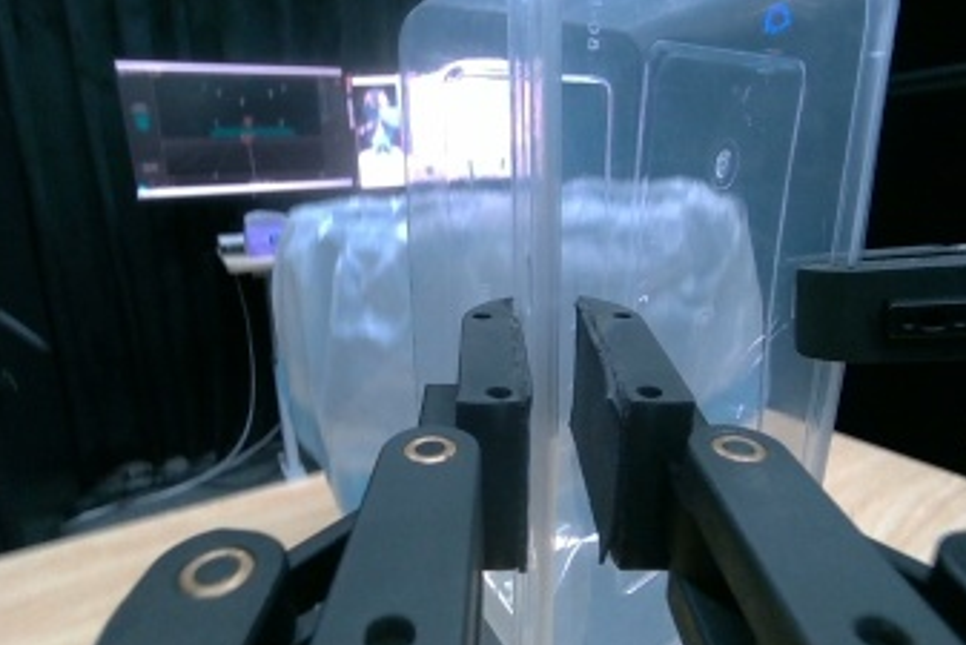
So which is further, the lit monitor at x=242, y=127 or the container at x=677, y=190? lit monitor
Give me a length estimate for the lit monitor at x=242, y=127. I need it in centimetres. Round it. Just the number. 61
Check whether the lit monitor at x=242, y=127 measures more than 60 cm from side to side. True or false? False.
